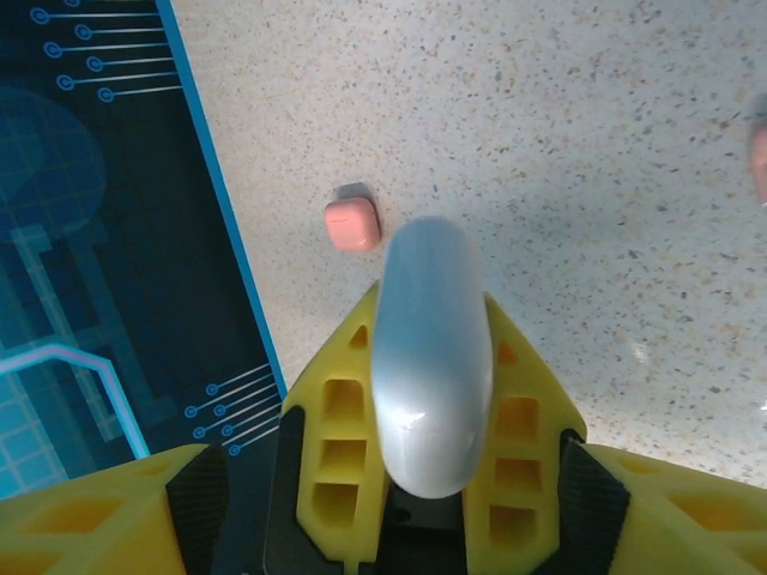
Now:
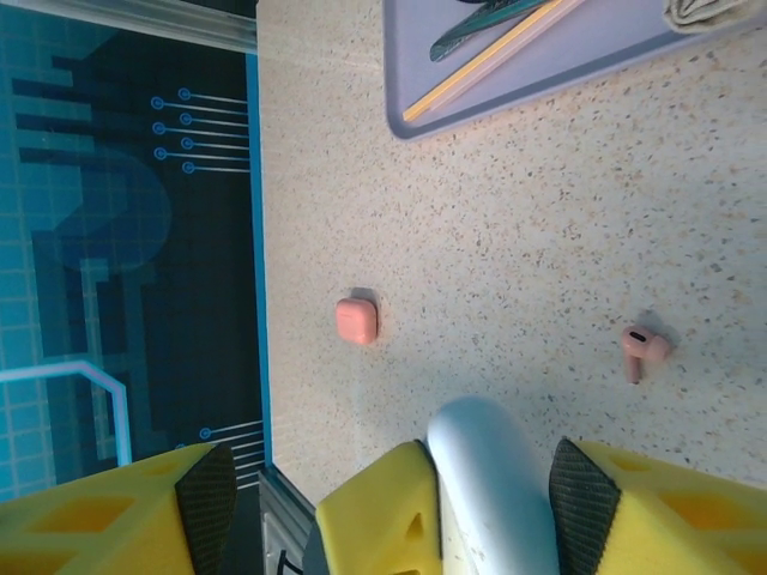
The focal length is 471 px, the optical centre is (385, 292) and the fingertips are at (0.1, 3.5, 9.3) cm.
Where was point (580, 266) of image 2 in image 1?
[663, 59]
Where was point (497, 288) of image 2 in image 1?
[535, 129]
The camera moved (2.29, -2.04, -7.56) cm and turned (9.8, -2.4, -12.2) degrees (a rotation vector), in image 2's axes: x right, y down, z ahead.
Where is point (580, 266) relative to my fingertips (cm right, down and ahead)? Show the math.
In image 1: (663, 59)
Lens distortion: small
With the camera's turn undone = (663, 59) rotated by (-9.8, 2.4, 12.2) degrees = (707, 209)
Parallax in x = 707 - 580 = 127 px
Pixels from centre = 707 - 385 = 322 px
Depth = (focal length * move right - pixels from centre * move ahead) / parallax = (471 * 2.29 - 322 * (-7.56)) / 127 = (1078.59 - (-2434.32)) / 127 = 3512.91 / 127 = 27.7 cm
Right of the camera = (x - centre x) * depth / focal length = (580 - 385) * 27.7 / 471 = 11.5 cm
Down from the camera = (y - centre y) * depth / focal length = (266 - 292) * 27.7 / 471 = -1.5 cm
Offset = (right, down, depth) - fingertips = (11.5, -1.5, 27.7) - (0.1, 3.5, 9.3) = (11.4, -5.0, 18.4) cm
Between the fingers? no
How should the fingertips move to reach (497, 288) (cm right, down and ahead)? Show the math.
In image 1: (535, 129)
Lens distortion: small
With the camera's turn undone = (535, 129) rotated by (-9.8, 2.4, 12.2) degrees = (573, 249)
Parallax in x = 573 - 497 = 76 px
Pixels from centre = 573 - 385 = 188 px
Depth = (focal length * move right - pixels from centre * move ahead) / parallax = (471 * 2.29 - 188 * (-7.56)) / 76 = (1078.59 - (-1421.28)) / 76 = 2499.87 / 76 = 32.9 cm
Right of the camera = (x - centre x) * depth / focal length = (497 - 385) * 32.9 / 471 = 7.8 cm
Down from the camera = (y - centre y) * depth / focal length = (288 - 292) * 32.9 / 471 = -0.3 cm
Offset = (right, down, depth) - fingertips = (7.8, -0.3, 32.9) - (0.1, 3.5, 9.3) = (7.7, -3.8, 23.6) cm
Between the fingers? no
